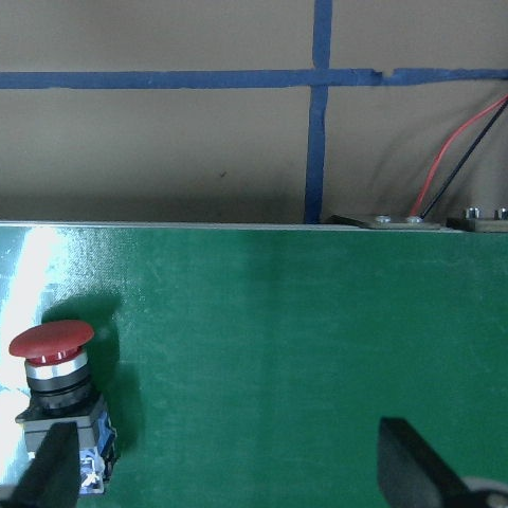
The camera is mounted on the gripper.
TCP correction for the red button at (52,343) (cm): 7.6 left, 0.9 up
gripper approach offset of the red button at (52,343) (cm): 6.9
